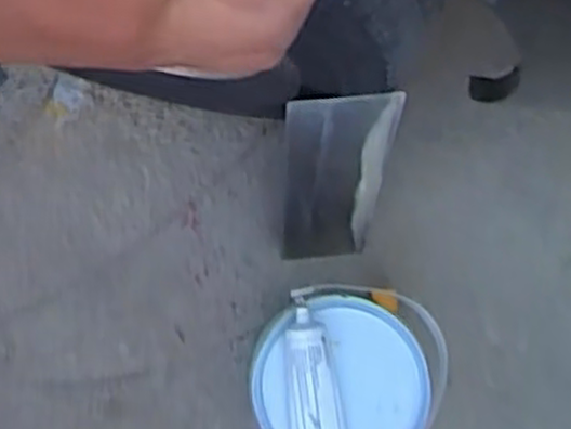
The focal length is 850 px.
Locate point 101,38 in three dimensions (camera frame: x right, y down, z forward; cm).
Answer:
(-5.9, -5.6, 26.3)

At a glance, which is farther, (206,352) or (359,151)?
(206,352)

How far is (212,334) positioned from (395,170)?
10.51 inches

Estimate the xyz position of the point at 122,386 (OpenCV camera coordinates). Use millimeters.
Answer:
(-172, 180, 902)

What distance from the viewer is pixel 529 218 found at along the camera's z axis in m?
0.951

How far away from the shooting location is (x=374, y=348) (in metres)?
0.754

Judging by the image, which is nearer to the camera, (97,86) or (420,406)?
(420,406)

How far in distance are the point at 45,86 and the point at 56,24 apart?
2.290ft

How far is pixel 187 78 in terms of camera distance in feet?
2.607

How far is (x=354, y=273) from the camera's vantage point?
3.046 ft

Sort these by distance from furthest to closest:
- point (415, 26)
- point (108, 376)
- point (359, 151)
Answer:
point (108, 376) > point (359, 151) > point (415, 26)

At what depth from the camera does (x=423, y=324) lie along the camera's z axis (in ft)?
2.731

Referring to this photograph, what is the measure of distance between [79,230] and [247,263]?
0.186m

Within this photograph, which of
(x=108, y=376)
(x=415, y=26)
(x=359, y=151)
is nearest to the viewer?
(x=415, y=26)

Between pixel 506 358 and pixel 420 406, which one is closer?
pixel 420 406

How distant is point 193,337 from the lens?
91.4 cm

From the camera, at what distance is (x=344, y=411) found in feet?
2.444

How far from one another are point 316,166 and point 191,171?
0.737 feet

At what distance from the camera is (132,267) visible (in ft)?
3.015

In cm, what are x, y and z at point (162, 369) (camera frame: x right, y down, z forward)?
(-13.1, 16.4, 91.0)

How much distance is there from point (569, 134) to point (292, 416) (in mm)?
464

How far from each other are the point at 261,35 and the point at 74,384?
697 mm

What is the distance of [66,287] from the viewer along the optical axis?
91.0 cm
